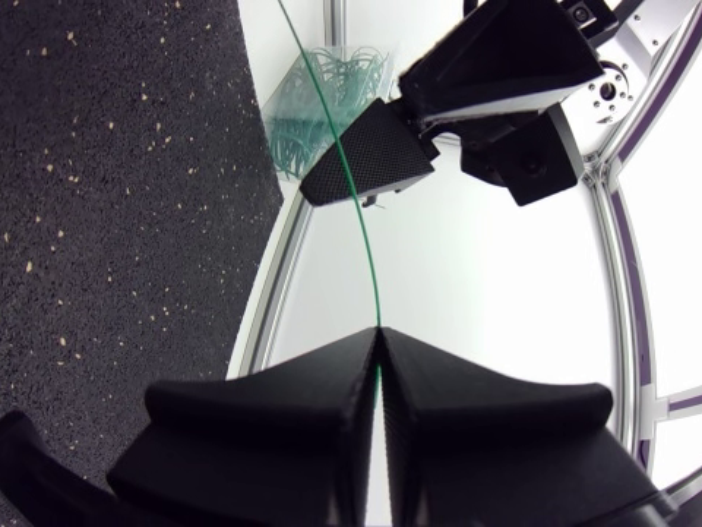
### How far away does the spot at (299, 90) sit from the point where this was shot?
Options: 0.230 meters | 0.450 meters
0.450 meters

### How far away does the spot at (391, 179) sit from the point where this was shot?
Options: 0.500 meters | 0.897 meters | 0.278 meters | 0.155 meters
0.155 meters

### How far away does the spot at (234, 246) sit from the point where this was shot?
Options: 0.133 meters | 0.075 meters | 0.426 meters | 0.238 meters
0.426 meters

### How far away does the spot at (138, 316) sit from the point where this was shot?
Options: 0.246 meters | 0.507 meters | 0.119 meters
0.246 meters

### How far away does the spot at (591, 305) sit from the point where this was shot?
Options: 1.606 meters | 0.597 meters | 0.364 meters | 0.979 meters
0.597 meters

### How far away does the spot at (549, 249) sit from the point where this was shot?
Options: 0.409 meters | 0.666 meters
0.666 meters

